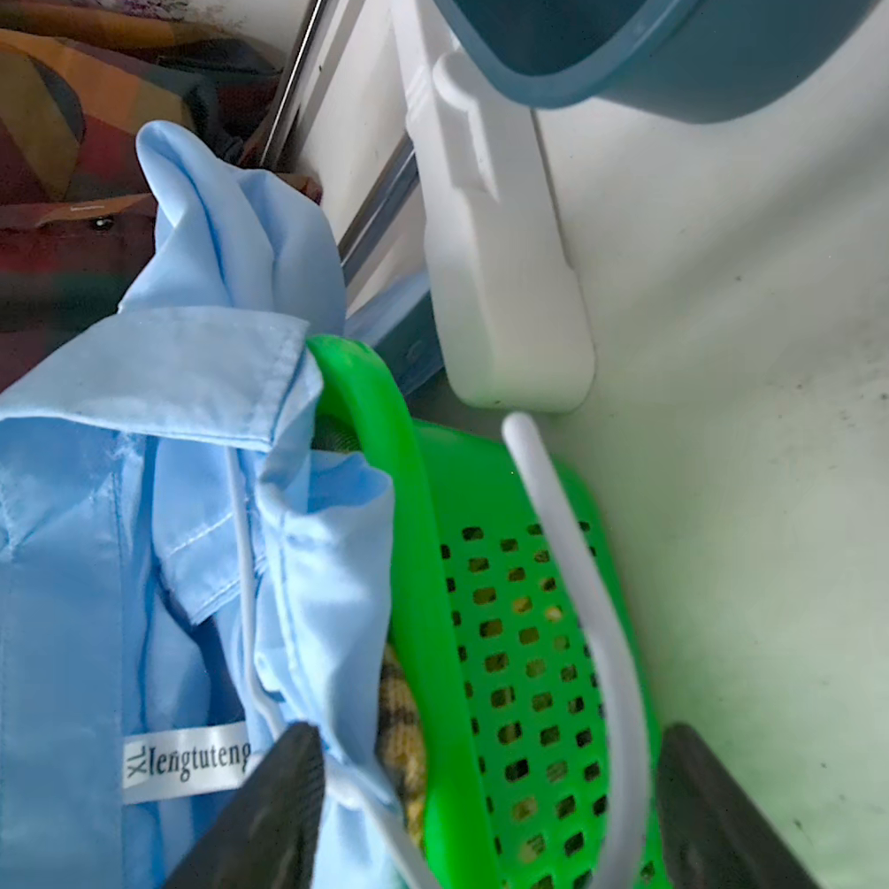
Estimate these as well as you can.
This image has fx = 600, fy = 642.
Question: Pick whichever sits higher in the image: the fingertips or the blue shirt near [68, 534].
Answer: the blue shirt near [68, 534]

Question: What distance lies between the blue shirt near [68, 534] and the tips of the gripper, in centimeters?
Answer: 20.4 cm

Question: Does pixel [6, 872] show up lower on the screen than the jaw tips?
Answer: yes

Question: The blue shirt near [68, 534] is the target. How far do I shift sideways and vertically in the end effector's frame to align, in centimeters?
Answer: left by 15.8 cm, down by 4.9 cm

